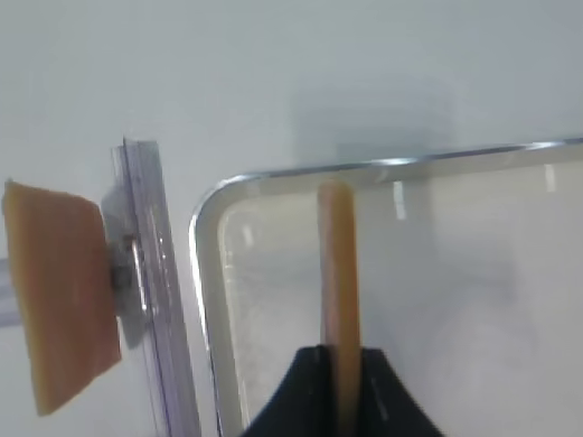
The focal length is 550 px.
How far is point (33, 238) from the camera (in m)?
0.195
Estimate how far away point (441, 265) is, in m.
0.303
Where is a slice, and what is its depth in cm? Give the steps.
Position in the image: (58, 254)
Endpoints: (47, 191), (80, 390)
Size in the image = √((80 − 47)² + (390 − 191)²) = 202 px
Actual size ≈ 7.9 cm
Depth = focal length × actual size ÷ size in the image = 550 × 7.9 ÷ 202 = 21.5 cm
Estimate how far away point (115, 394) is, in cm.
29.2
